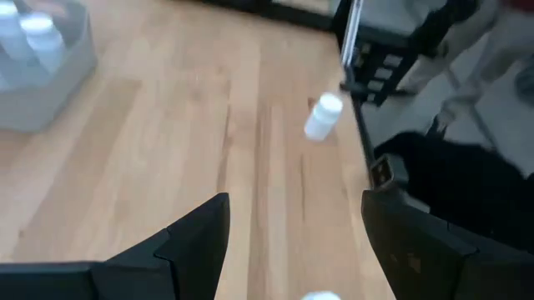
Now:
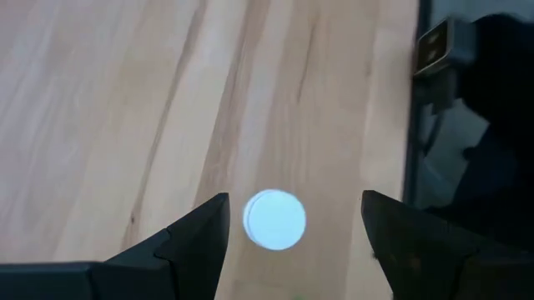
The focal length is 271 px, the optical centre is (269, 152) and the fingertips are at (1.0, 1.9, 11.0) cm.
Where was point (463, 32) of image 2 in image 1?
[398, 165]
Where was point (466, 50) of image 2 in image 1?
[403, 175]
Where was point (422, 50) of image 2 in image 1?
[375, 174]
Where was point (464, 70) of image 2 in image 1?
[406, 187]
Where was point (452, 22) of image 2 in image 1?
[389, 160]
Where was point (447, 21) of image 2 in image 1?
[386, 159]
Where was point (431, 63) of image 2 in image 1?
[385, 184]
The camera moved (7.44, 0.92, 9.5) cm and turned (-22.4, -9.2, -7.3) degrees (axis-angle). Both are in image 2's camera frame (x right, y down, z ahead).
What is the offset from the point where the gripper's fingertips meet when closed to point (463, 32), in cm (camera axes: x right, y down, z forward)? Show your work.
Match in image 1: (398, 165)
Lens distortion: small
Without the rotation = (398, 165) rotated by (22.4, 9.2, 7.3) degrees = (469, 74)
Disparity in y = 74 - 32 = 42 px
Pixels from centre = 74 - 152 = -78 px
Depth = (focal length × move down - pixels from centre × move ahead) / disparity = (271 × 0.92 - (-78) × 9.5) / 42 = (249.32 - (-741)) / 42 = 990.32 / 42 = 23.6 cm
Right of the camera ≈ 17.2 cm
Down from the camera ≈ -10.7 cm
Offset = (right, down, depth) - fingertips = (17.2, -10.7, 23.6) - (1.0, 1.9, 11.0) = (16.2, -12.6, 12.6) cm
Between the fingers? no
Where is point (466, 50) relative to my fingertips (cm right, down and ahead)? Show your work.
Match in image 1: (403, 175)
Lens distortion: small
Without the rotation = (403, 175) rotated by (22.4, 9.2, 7.3) degrees = (471, 86)
Disparity in y = 86 - 50 = 36 px
Pixels from centre = 86 - 152 = -66 px
Depth = (focal length × move down - pixels from centre × move ahead) / disparity = (271 × 0.92 - (-66) × 9.5) / 36 = (249.32 - (-627)) / 36 = 876.32 / 36 = 24.3 cm
Right of the camera ≈ 18.0 cm
Down from the camera ≈ -9.3 cm
Offset = (right, down, depth) - fingertips = (18.0, -9.3, 24.3) - (1.0, 1.9, 11.0) = (17.0, -11.2, 13.3) cm
Between the fingers? no
